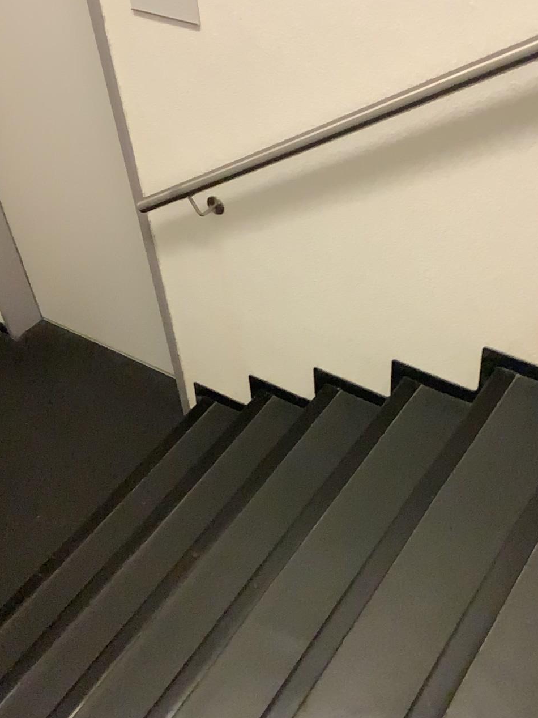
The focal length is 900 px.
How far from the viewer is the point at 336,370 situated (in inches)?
106

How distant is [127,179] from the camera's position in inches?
107

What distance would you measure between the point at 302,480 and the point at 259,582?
421 millimetres

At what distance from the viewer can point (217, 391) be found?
3.21 meters

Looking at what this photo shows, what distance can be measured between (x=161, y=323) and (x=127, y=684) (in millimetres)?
1351

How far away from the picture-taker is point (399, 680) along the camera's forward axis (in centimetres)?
172

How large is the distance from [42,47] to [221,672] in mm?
1909

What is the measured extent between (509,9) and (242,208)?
1010mm

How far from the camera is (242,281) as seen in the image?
8.96 feet

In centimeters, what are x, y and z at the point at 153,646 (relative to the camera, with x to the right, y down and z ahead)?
(-28, 70, 221)

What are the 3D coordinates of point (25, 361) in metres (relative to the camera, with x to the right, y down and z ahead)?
(-1.00, 0.01, 3.75)

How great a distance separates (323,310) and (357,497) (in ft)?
1.90

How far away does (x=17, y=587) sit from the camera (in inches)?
114

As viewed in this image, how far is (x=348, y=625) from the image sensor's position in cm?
182

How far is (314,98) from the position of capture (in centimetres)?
213

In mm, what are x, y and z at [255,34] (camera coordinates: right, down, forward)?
(-32, -754, 2107)

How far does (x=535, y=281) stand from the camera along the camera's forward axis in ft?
6.82

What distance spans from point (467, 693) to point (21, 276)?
273cm
